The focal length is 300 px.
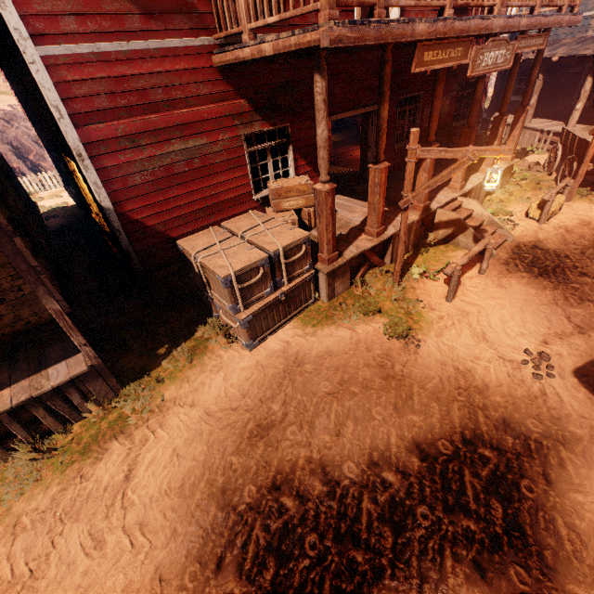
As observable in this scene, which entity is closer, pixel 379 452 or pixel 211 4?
pixel 379 452

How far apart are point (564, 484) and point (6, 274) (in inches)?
354

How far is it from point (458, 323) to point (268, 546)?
16.7ft

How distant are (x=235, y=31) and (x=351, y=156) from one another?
932cm

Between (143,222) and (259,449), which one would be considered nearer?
(259,449)

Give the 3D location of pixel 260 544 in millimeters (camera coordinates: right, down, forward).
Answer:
(-441, 2978, 3576)

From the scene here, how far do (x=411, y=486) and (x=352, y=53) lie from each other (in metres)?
9.82

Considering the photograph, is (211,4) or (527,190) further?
(527,190)

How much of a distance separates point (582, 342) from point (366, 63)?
28.1 feet

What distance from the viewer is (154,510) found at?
3.97 m

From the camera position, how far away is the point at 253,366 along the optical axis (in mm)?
5734

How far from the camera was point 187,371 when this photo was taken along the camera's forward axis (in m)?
5.80

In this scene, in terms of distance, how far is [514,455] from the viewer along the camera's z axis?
4.07 meters

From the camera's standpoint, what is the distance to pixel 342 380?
5.28 m

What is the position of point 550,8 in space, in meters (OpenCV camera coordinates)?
(7.41, -8.41, 8.67)

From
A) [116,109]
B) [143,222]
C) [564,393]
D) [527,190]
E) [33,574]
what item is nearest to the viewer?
[33,574]

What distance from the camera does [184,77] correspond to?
5715 millimetres

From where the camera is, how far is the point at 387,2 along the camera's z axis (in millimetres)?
4293

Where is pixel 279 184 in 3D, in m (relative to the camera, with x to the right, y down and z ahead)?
(-0.42, -2.76, 7.27)

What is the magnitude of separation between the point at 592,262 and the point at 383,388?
663cm

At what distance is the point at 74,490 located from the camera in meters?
4.25

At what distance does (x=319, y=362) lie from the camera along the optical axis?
5664 mm

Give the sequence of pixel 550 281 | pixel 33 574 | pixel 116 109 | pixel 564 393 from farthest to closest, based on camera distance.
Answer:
1. pixel 550 281
2. pixel 116 109
3. pixel 564 393
4. pixel 33 574
